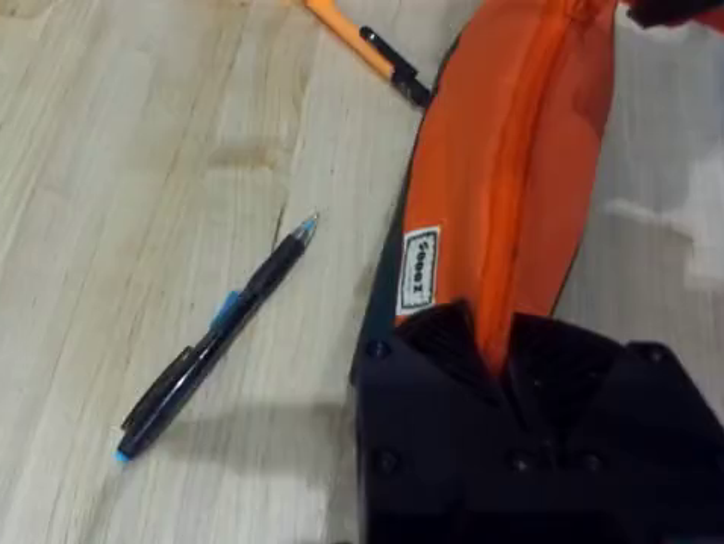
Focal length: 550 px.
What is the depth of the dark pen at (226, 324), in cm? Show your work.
Actual size ≈ 14.4 cm
Endpoints: (118, 455), (316, 217)
Apparent size = √((316 - 118)² + (455 - 217)²) = 310 px
Depth = focal length · actual size / apparent size = 550 · 14.4 / 310 = 25.5 cm
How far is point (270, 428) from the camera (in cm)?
25.3
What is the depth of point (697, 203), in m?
0.288
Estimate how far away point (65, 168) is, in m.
0.305
